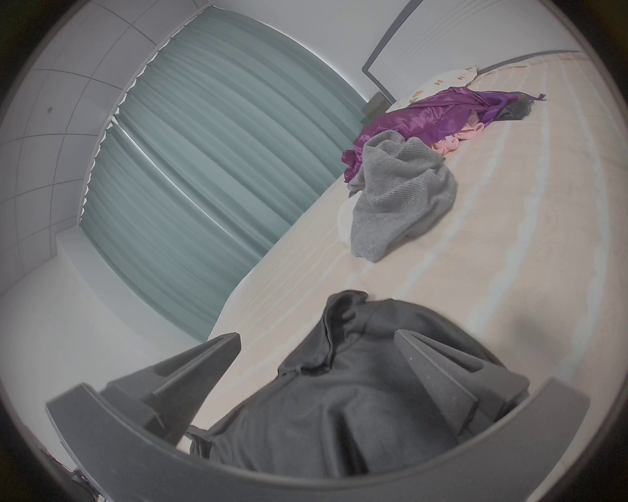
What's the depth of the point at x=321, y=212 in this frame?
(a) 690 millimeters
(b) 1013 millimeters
a
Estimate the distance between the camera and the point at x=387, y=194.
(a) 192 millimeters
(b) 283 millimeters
a
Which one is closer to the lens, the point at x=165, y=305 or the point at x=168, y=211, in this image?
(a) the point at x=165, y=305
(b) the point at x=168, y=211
b
